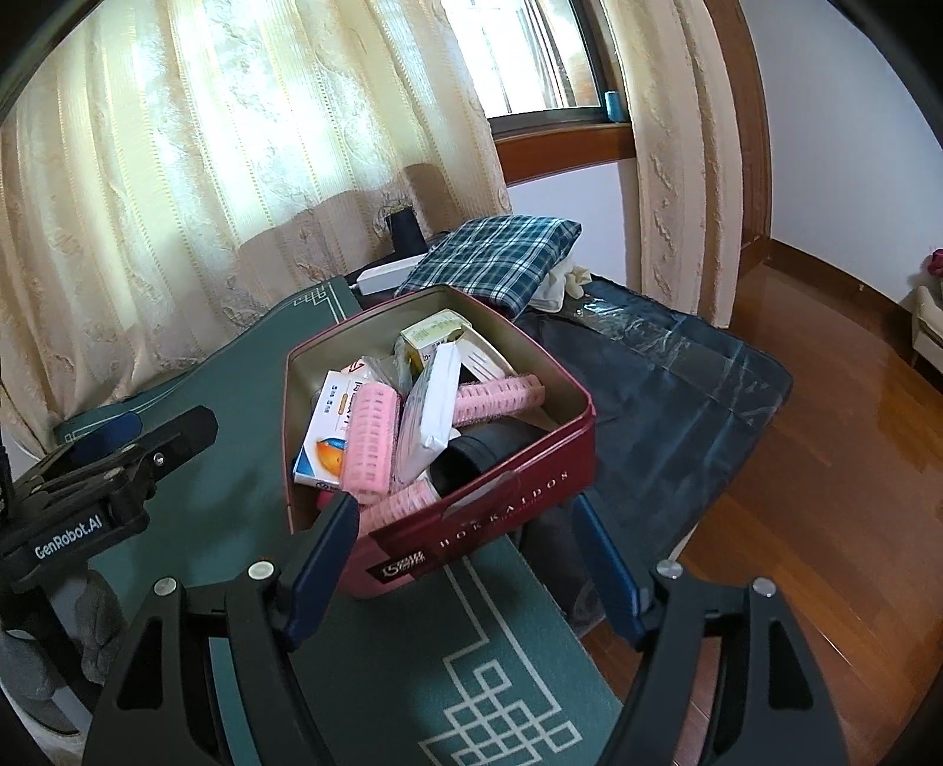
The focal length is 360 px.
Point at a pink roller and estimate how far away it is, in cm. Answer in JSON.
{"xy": [375, 410], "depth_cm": 21.2}
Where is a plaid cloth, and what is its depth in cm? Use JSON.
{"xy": [499, 259], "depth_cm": 34.5}
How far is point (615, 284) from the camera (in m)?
0.377
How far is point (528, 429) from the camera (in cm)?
23.2
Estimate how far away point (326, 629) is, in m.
0.182
